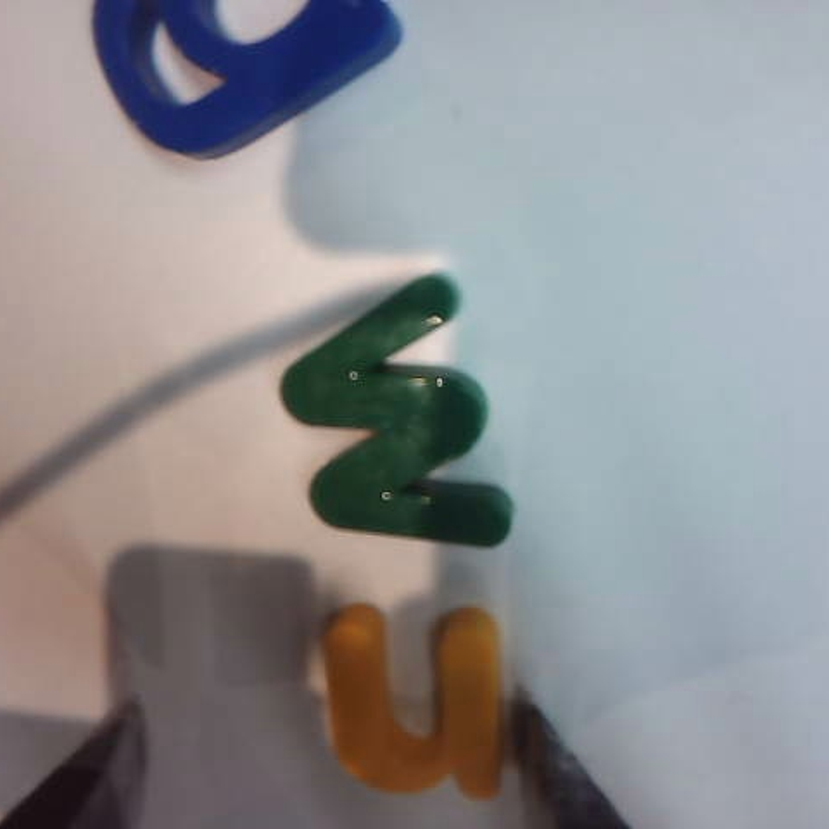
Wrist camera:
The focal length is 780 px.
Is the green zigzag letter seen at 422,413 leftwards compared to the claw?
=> No
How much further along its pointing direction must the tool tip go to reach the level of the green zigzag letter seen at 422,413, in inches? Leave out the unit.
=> 0.6
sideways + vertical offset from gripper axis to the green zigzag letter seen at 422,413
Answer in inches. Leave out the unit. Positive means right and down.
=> (0.4, -1.3)
